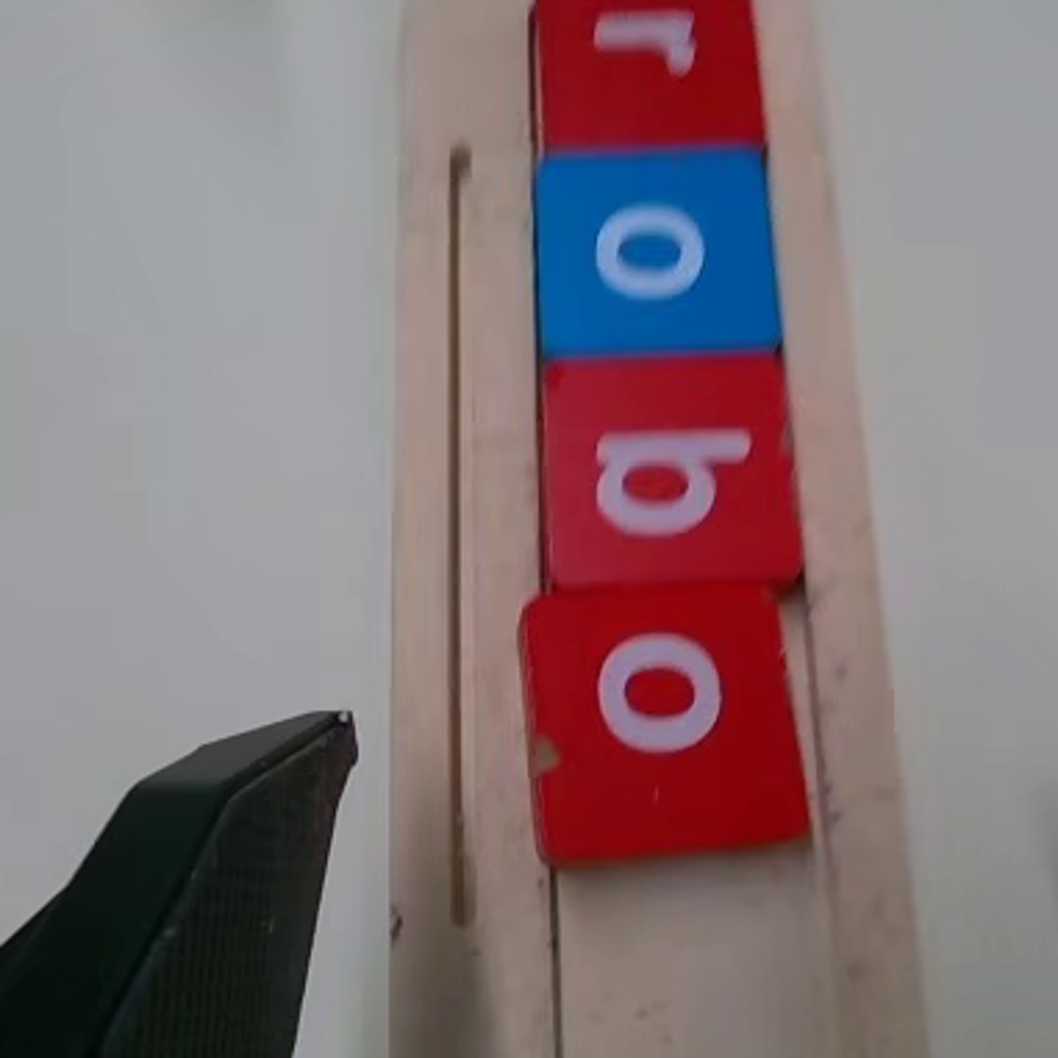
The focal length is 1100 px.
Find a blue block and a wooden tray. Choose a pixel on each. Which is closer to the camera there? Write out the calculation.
Blue block: at (656, 254), depth ≈ 14.4 cm
Wooden tray: at (687, 1034), depth ≈ 12.1 cm
Comparison: 12.1 < 14.4
Answer: wooden tray
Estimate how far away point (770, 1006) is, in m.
0.12
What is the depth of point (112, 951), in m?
0.06
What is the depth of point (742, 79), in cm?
15.4
